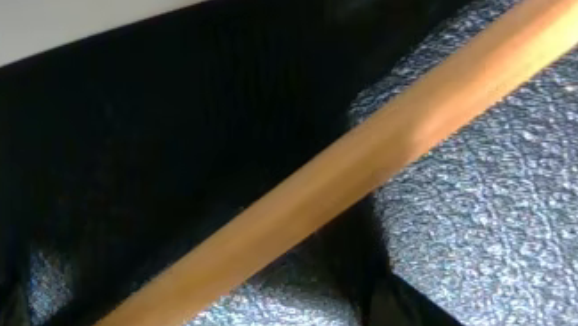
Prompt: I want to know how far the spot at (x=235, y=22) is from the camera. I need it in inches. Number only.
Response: 3.1

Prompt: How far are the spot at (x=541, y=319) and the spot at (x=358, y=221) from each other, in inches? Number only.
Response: 1.5

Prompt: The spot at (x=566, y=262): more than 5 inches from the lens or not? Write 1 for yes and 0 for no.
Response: 0

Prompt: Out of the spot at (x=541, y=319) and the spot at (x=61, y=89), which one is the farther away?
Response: spot at (x=541, y=319)

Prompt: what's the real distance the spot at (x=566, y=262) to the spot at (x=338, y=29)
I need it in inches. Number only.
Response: 2.2

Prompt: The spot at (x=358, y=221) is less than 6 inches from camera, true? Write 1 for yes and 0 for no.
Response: 1

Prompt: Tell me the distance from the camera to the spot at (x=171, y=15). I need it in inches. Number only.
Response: 3.0

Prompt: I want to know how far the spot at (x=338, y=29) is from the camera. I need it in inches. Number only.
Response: 3.2

